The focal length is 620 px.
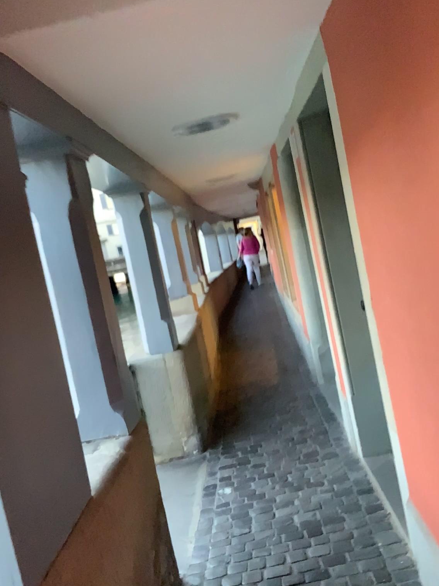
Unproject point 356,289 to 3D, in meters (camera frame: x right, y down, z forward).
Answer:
(0.75, -0.02, 3.36)

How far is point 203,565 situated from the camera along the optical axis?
9.06ft

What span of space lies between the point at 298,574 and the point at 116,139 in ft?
7.37

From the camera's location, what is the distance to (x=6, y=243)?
1.55m

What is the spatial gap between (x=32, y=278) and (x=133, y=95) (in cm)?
103

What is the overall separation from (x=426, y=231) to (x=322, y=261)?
220 centimetres

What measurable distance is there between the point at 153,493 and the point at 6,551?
1.36m

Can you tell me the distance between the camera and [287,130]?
393 centimetres

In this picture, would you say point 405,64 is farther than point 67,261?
No

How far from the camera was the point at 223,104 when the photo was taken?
2976 millimetres

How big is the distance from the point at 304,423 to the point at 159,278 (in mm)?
1436

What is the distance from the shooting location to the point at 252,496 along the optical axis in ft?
11.3

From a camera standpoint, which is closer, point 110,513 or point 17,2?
point 17,2

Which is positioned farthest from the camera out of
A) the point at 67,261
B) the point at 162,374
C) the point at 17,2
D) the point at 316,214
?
the point at 162,374

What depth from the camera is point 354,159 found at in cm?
195

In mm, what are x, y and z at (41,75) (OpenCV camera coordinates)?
(-549, -669, 1939)

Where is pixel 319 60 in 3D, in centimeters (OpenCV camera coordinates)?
(37, -87, 234)

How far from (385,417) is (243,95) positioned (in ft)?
5.83

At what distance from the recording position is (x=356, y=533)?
2.74 metres

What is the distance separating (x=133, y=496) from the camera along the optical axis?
7.52ft

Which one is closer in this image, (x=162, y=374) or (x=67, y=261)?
(x=67, y=261)

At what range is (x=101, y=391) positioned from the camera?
244 cm

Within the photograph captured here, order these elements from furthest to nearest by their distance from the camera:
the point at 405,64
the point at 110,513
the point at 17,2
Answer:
the point at 110,513 → the point at 17,2 → the point at 405,64
